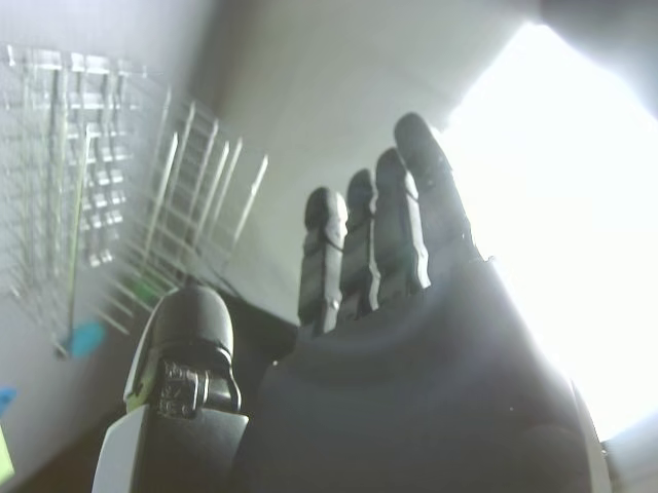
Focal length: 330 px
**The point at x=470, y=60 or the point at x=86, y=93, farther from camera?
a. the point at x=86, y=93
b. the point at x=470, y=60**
b.

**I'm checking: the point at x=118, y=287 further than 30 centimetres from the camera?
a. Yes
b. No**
a.

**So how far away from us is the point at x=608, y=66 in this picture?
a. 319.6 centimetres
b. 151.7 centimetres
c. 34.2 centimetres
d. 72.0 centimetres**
c.

